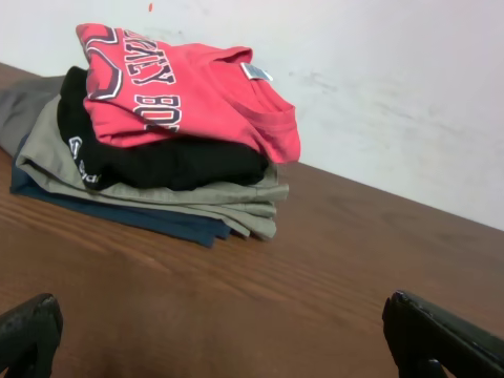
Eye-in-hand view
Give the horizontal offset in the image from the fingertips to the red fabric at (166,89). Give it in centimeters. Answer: Left 5.8cm.
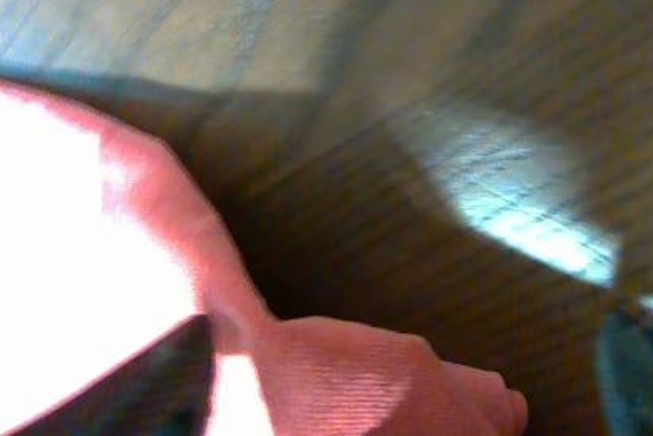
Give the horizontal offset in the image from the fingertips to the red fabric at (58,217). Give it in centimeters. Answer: Left 9.3cm.
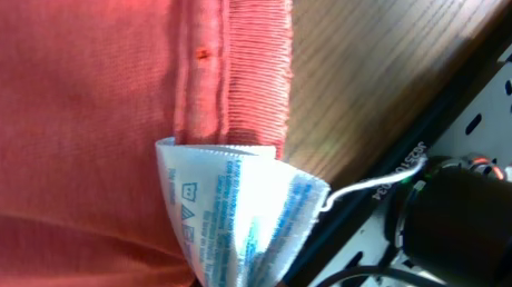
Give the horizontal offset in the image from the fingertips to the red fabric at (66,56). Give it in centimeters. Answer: Left 6.3cm.
